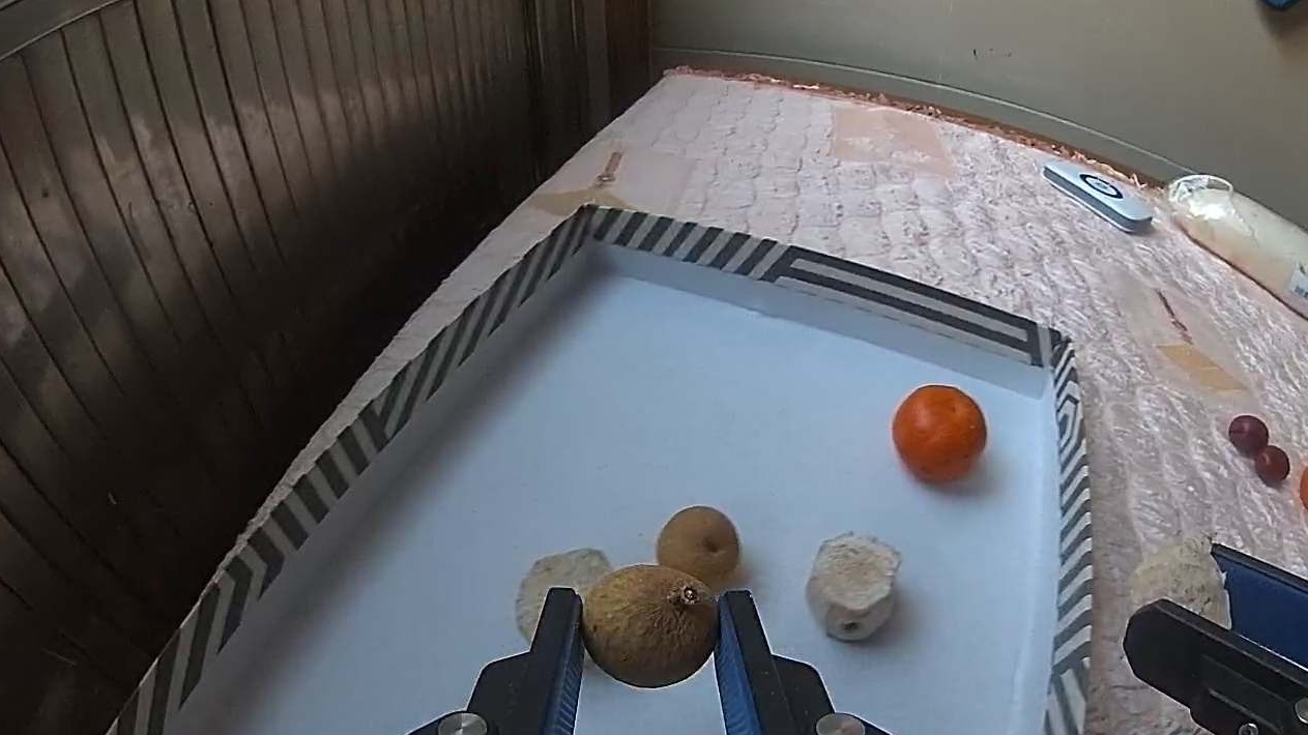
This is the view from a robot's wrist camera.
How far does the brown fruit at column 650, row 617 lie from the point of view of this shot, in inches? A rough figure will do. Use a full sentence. From the viewpoint of this photo, the brown fruit at column 650, row 617 is 4 in away.
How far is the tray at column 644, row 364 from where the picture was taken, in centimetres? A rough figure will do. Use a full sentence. The tray at column 644, row 364 has a depth from the camera of 26 cm.
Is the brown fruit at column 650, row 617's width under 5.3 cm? Yes
